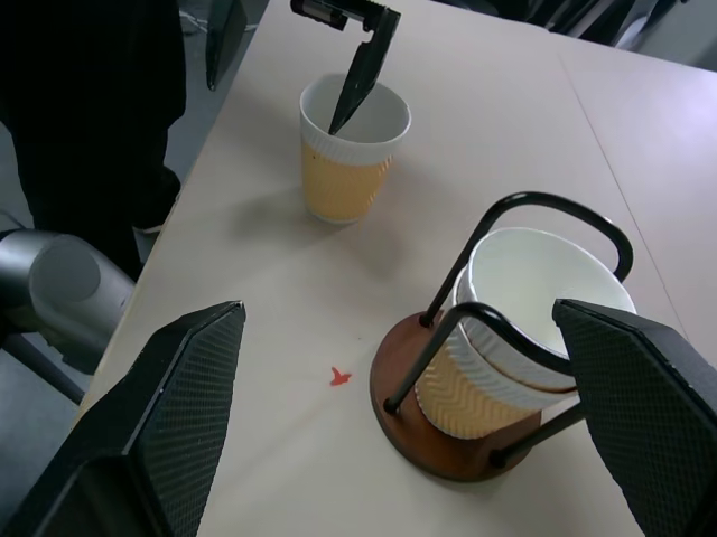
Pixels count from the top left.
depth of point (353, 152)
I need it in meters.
0.268 m
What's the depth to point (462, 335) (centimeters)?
18.0 cm
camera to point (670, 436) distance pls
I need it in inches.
2.6 in
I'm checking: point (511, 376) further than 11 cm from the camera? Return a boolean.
true
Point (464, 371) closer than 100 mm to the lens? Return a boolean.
false
